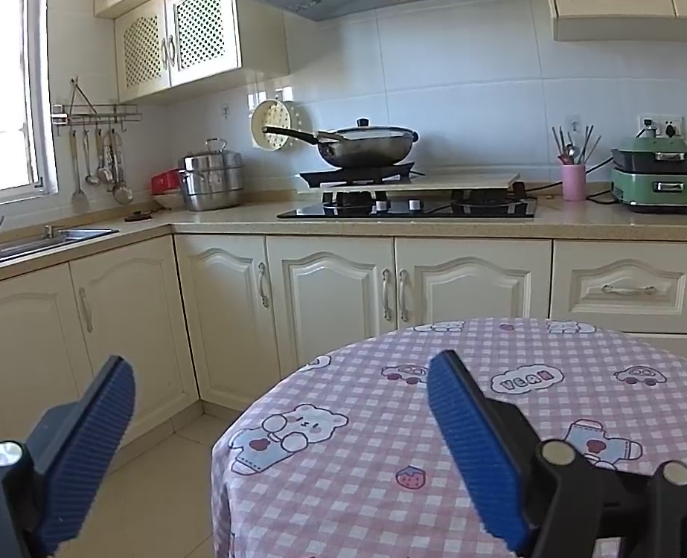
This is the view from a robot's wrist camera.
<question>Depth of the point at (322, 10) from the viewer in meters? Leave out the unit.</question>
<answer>1.53</answer>
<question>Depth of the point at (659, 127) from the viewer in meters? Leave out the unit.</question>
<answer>1.23</answer>
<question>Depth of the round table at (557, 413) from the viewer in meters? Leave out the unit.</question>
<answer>0.44</answer>
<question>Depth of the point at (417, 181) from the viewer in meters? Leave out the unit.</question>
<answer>1.37</answer>
